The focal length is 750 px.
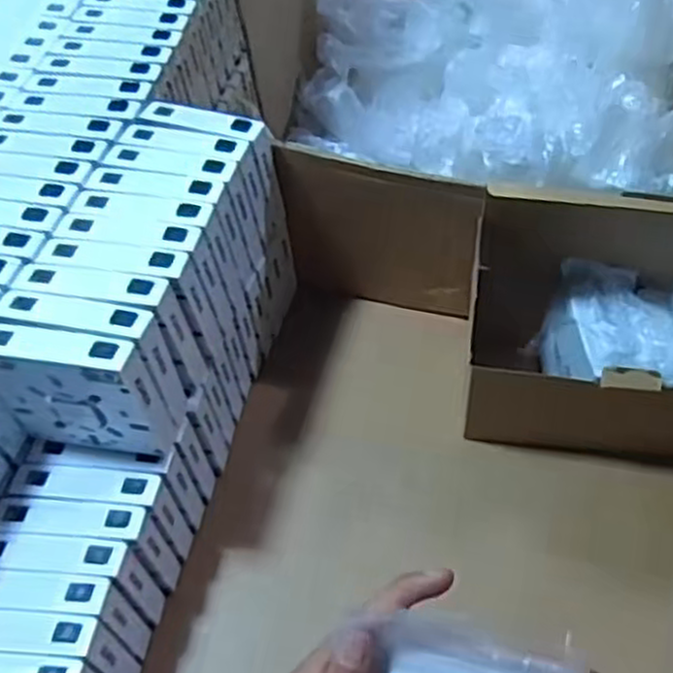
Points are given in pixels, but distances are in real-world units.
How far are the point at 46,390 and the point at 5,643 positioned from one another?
0.427 feet

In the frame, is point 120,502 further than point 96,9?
No

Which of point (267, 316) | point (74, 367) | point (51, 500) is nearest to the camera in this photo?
point (74, 367)

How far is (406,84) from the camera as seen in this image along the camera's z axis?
55.5cm

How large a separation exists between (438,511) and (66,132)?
14.44 inches

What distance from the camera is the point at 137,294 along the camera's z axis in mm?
444

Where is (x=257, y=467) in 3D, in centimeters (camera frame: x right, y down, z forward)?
(-5.2, 9.6, 56.7)

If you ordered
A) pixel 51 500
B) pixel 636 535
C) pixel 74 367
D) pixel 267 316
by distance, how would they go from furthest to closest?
1. pixel 267 316
2. pixel 636 535
3. pixel 51 500
4. pixel 74 367

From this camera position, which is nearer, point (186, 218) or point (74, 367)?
point (74, 367)

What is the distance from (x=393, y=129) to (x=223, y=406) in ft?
0.753

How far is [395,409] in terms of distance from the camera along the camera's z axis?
1.962 feet

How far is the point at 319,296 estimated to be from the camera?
0.646m

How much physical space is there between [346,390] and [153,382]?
193 millimetres

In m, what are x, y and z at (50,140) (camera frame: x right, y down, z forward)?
(-0.179, -0.128, 0.528)

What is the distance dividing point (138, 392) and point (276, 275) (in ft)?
0.648

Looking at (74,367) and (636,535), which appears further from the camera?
(636,535)

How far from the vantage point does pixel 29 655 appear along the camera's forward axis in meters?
0.411

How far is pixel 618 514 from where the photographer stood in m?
0.543

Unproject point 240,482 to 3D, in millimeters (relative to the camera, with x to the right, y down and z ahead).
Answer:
(-64, 105, 560)

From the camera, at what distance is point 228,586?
51.7cm

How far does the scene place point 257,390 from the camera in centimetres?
60.4

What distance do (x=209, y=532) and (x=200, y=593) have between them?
42 millimetres

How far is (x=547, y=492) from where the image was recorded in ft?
1.840
